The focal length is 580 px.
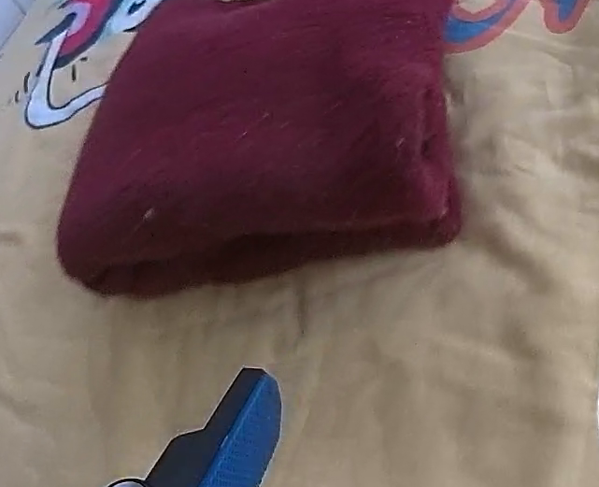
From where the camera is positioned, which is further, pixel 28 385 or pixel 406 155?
pixel 28 385

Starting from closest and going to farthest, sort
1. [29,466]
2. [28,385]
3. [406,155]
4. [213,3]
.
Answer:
1. [406,155]
2. [29,466]
3. [28,385]
4. [213,3]

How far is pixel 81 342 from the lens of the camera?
1.219ft

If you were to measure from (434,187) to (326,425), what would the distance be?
119mm

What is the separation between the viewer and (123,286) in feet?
1.154

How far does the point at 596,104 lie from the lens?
10.59 inches

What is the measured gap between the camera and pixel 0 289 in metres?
0.465

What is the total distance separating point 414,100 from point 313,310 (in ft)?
0.392

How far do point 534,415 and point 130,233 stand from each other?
21.4cm

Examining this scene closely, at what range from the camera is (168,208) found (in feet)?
0.916

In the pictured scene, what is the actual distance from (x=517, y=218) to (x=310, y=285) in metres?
0.111

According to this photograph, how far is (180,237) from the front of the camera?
0.941ft

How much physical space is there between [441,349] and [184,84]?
0.690 feet

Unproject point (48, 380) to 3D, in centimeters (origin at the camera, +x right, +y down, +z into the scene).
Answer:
(-18.1, 9.4, 37.2)

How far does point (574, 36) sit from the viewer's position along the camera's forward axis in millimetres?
300

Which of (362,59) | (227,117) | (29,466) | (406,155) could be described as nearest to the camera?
(406,155)

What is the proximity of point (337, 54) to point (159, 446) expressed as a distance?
0.227 meters

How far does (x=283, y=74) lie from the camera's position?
11.78 inches

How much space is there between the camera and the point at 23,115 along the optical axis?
0.661 metres

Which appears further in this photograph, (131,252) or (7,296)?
(7,296)

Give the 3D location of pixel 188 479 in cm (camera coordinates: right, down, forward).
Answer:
(-1.9, 3.6, 8.4)

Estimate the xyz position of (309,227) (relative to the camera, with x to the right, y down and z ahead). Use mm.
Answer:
(5, -7, 259)

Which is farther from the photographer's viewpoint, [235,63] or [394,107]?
[235,63]
